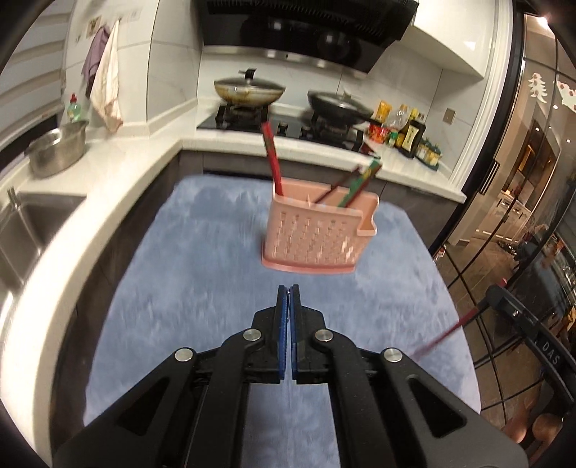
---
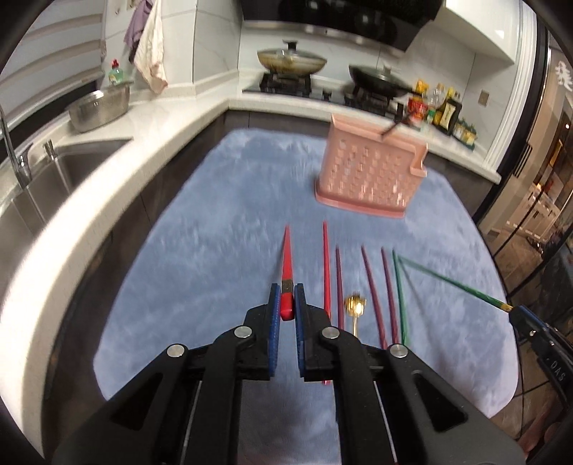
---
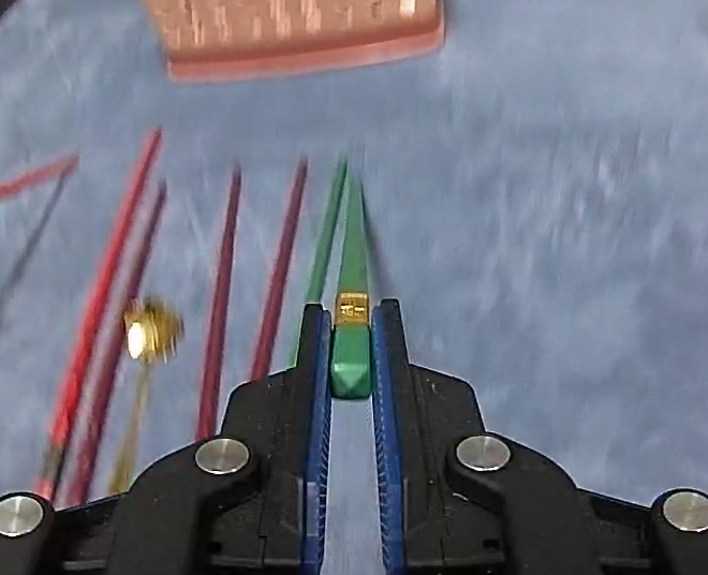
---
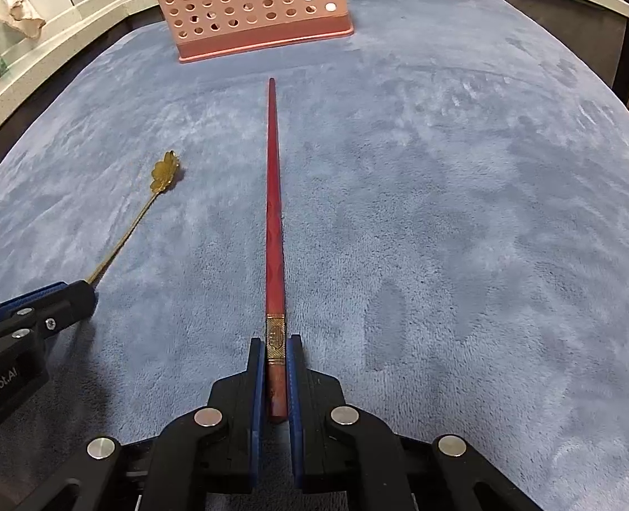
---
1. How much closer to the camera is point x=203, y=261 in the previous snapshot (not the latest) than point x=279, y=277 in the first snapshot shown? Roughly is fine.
59 millimeters
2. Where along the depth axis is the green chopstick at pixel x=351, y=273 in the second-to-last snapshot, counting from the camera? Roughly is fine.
302 millimeters
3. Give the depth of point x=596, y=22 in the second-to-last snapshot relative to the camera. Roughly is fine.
370 millimeters
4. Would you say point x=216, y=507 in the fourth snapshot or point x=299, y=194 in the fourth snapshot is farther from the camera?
point x=299, y=194 in the fourth snapshot
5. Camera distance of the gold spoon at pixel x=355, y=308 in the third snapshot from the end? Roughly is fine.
251 millimeters
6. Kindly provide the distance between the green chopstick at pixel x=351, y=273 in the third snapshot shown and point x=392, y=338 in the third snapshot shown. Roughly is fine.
189 millimeters
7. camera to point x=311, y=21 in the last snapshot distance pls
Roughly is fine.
278 millimeters
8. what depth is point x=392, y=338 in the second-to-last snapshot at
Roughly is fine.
114 millimeters
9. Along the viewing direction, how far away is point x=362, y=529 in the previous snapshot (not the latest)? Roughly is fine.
238 millimeters
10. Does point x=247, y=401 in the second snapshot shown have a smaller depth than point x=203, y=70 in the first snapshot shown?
yes
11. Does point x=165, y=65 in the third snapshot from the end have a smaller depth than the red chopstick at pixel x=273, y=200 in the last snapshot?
no
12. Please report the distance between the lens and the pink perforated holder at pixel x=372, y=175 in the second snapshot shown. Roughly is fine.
335 millimeters
